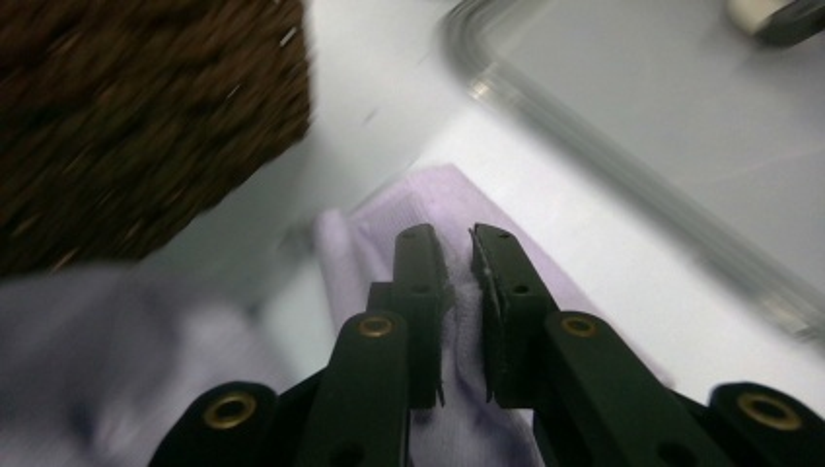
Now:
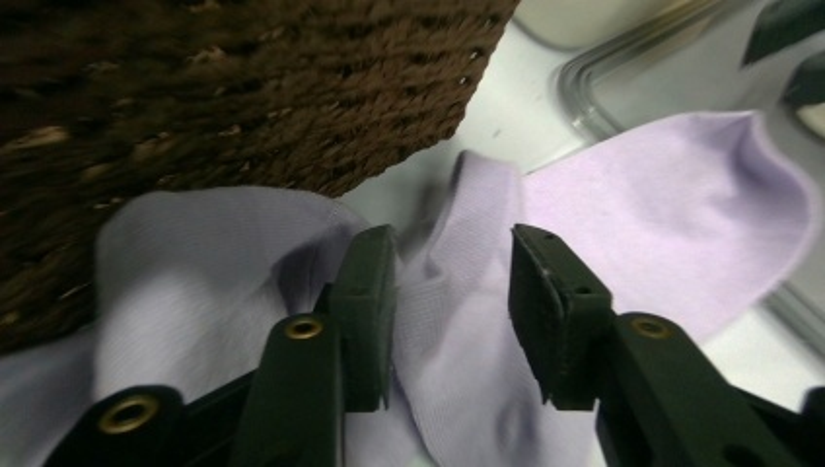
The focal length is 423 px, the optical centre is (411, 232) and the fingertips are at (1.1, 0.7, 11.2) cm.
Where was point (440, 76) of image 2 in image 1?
[235, 80]
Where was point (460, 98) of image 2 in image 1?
[296, 90]
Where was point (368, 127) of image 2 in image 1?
[157, 165]
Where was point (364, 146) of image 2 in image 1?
[163, 188]
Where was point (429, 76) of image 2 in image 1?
[214, 86]
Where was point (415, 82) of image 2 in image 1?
[197, 100]
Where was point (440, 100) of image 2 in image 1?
[261, 103]
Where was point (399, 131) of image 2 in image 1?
[213, 155]
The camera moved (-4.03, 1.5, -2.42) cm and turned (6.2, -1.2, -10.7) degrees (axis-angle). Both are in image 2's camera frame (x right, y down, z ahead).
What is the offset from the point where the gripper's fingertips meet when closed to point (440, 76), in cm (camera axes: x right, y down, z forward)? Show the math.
Same point in image 1: (235, 80)
Lens distortion: small
Corrected for the turn = (235, 80) rotated by (-6.2, 1.2, 10.7) degrees = (277, 103)
Shift in x = 277 − 440 = -163 px
Pixels from centre = 277 − 411 = -134 px
Depth = (focal length × move right − pixels from centre × move ahead) / shift = (423 × (-4.03) − (-134) × (-2.42)) / (-163) = (-1704.69 − 324.28) / (-163) = -2028.97 / (-163) = 12.4 cm
Right of the camera = (x − centre x) × depth / focal length = (440 − 411) × 12.4 / 423 = 0.9 cm
Down from the camera = (y − centre y) × depth / focal length = (76 − 232) × 12.4 / 423 = -4.6 cm
Offset = (right, down, depth) − fingertips = (0.9, -4.6, 12.4) − (1.1, 0.7, 11.2) = (-0.2, -5.3, 1.2) cm
Is that point where the fingertips would close? no
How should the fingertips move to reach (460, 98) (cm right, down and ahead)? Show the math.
Same point in image 1: (296, 90)
Lens distortion: small
Corrected for the turn = (296, 90) rotated by (-6.2, 1.2, 10.7) degrees = (332, 122)
Shift in x = 332 − 460 = -128 px
Pixels from centre = 332 − 411 = -79 px
Depth = (focal length × move right − pixels from centre × move ahead) / shift = (423 × (-4.03) − (-79) × (-2.42)) / (-128) = (-1704.69 − 191.18) / (-128) = -1895.87 / (-128) = 14.8 cm
Right of the camera = (x − centre x) × depth / focal length = (460 − 411) × 14.8 / 423 = 1.7 cm
Down from the camera = (y − centre y) × depth / focal length = (98 − 232) × 14.8 / 423 = -4.7 cm
Offset = (right, down, depth) − fingertips = (1.7, -4.7, 14.8) − (1.1, 0.7, 11.2) = (0.6, -5.4, 3.6) cm
Is that point where the fingertips would close? no
